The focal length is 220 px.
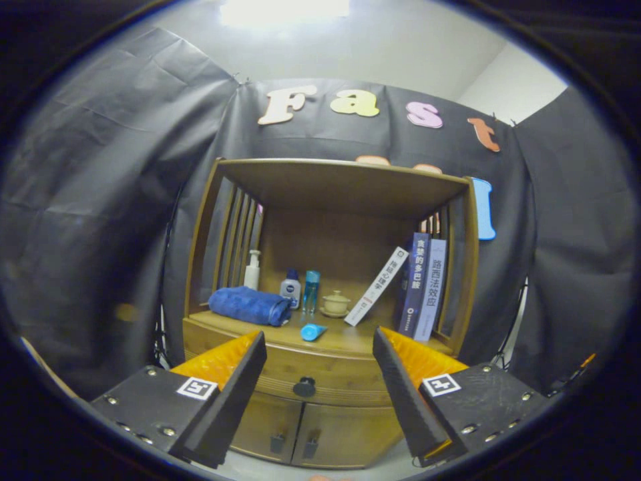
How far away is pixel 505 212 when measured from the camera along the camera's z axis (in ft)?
2.22

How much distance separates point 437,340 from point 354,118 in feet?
3.35

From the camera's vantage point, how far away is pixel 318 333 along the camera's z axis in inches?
14.29

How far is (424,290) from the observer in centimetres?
40.2

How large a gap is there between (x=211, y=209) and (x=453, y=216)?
543 millimetres

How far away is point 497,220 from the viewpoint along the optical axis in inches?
26.64

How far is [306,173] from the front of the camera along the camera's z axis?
0.45 m

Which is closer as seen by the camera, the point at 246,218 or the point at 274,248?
the point at 246,218

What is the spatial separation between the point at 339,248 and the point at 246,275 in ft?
1.00

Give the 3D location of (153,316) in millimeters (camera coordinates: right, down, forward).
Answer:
(-639, 324, 604)

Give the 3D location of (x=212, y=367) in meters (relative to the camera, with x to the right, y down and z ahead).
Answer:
(-0.055, 0.072, 0.082)

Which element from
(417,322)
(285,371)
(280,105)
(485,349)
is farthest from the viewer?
(280,105)

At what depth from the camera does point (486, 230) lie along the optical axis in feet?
2.22

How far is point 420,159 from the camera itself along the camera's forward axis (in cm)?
77.1

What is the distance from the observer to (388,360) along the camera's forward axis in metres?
0.10

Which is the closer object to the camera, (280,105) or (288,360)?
(288,360)

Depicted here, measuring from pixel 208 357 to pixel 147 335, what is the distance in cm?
83.5

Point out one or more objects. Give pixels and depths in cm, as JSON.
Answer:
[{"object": "small lidded cup", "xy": [336, 304], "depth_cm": 55.6}, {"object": "rolled blue towel", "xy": [250, 305], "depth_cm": 41.0}, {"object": "drawer", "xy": [316, 375], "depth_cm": 30.3}, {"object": "cabinet", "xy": [203, 234], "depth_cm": 40.6}, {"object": "wooden top shelf", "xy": [343, 180], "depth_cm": 46.6}, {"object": "white pump bottle", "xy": [252, 270], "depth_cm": 61.0}]
